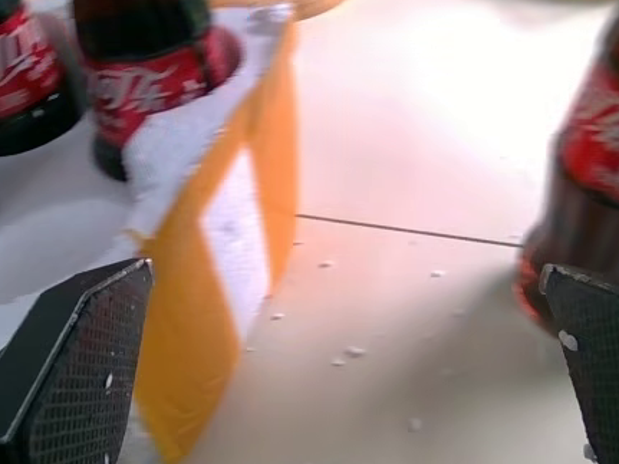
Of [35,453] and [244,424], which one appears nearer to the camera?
[35,453]

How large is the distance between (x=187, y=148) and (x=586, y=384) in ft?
0.355

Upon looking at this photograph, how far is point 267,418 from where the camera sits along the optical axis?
201 mm

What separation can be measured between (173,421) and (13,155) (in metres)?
0.121

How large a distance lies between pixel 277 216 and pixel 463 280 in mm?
80

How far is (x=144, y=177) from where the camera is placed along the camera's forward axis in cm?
14.6

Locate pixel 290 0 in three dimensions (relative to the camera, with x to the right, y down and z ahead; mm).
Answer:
(-14, -175, 436)

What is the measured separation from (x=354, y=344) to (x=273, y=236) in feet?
0.173

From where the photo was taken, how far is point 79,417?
67mm

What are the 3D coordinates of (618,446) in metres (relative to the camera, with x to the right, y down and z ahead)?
(0.043, 0.030, 0.082)

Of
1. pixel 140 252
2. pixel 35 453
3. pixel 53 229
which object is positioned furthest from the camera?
pixel 53 229

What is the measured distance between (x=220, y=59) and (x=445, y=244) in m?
0.125

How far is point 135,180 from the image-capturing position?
147mm

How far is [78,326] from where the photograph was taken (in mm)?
67

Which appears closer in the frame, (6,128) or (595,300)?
(595,300)

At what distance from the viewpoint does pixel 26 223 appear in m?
0.188

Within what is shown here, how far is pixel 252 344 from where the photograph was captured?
0.224 m

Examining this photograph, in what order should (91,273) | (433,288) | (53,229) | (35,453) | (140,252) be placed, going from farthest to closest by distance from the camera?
1. (433,288)
2. (53,229)
3. (140,252)
4. (91,273)
5. (35,453)

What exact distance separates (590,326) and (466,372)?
0.125m

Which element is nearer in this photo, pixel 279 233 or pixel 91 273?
pixel 91 273

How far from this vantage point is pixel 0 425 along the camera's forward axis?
0.175 ft

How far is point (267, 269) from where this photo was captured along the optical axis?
232mm

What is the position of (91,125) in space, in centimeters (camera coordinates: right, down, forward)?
(-8.6, -4.2, 21.9)
